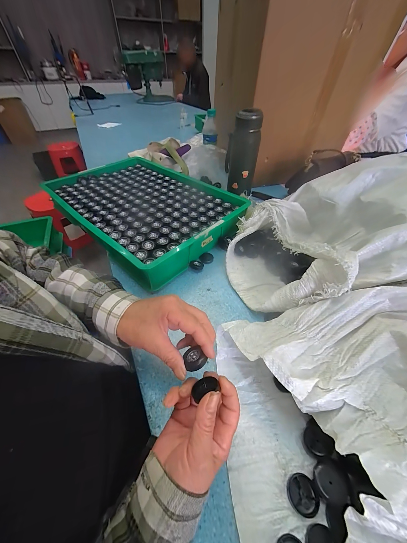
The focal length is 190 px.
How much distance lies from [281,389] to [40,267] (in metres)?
0.383

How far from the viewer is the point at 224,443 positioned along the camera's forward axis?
20.4cm

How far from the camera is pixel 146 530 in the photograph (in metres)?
0.163

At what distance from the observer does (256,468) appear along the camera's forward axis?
0.234 m

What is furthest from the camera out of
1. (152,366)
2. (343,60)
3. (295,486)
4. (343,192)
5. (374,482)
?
(343,60)

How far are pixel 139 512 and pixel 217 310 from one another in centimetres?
26.8

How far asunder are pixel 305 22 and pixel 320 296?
0.689m

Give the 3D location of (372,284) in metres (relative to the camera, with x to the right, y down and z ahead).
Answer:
(0.269, 0.021, 0.308)

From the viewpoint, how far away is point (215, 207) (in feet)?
1.775

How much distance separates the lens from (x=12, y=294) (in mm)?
162

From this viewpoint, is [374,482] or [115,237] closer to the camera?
[374,482]

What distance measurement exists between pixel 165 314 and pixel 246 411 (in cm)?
19.1

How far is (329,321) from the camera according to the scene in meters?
0.299

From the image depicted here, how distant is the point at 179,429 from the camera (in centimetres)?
21.7

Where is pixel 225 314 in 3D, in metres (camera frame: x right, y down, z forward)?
(0.042, 0.085, 0.380)

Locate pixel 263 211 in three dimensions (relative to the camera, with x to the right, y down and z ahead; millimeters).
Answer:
(147, -147, 473)

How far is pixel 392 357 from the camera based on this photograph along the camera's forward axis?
0.267 metres

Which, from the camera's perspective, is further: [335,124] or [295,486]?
[335,124]

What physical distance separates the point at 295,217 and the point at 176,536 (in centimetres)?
52.2

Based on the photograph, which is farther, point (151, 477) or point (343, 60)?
point (343, 60)

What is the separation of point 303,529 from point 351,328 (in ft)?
0.779

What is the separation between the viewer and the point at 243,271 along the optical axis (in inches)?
17.87

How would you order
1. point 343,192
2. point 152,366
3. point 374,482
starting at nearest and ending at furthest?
point 374,482
point 152,366
point 343,192
